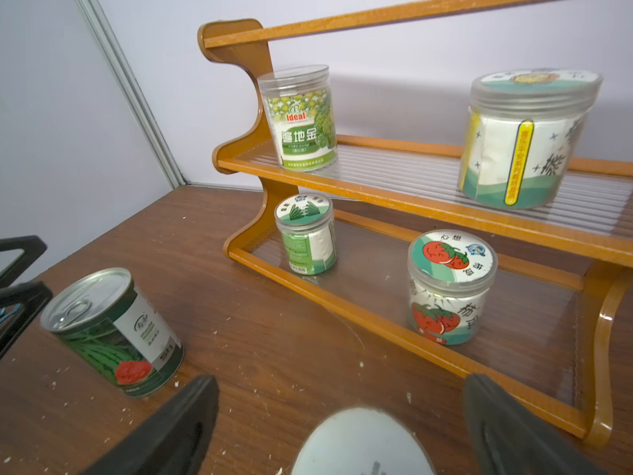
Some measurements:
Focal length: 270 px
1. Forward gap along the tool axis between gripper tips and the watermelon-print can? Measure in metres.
About 0.128 m along the axis.
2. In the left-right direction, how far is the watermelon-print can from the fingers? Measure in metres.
Something like 0.209 m left.
